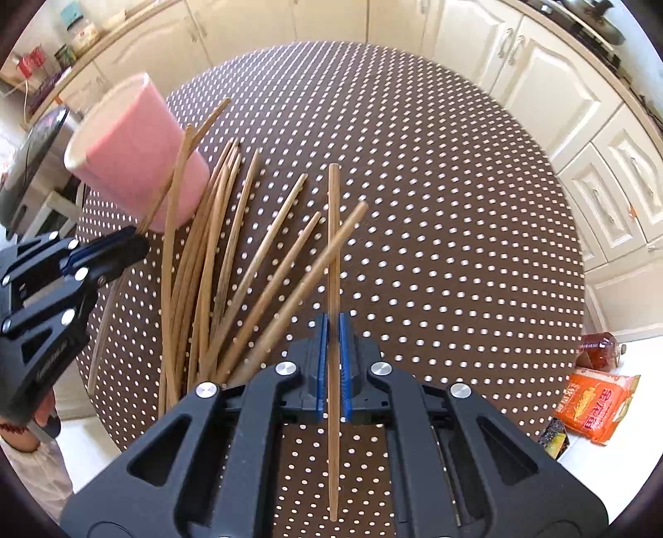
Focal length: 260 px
> Please determine whether the surface at column 216, row 455 is closer to the camera than the surface at column 481, row 372. Return a boolean.
True
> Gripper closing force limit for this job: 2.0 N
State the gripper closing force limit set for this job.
2.0 N
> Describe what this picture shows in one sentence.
A black gripper holds a thin wooden stick upright over a round table with a brown and white dotted cover, where more sticks lie beside a tipped pink cup, with kitchen cabinets behind.
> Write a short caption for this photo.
A robotic gripper picks up a wooden stick in a kitchen.
> Would the surface at column 423, row 46 be farther from the viewpoint than the surface at column 542, row 306? Return a boolean.
True
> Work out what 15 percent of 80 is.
15 percent of 80 is 12.
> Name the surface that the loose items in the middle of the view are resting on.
A round table with a brown, white-dotted cover
> Is the brown dotted table at column 435, row 207 less than 8 cm out from the lens? Return a boolean.
False
> Under 10 cm from the camera, the surface at column 365, row 142? Return a boolean.
False
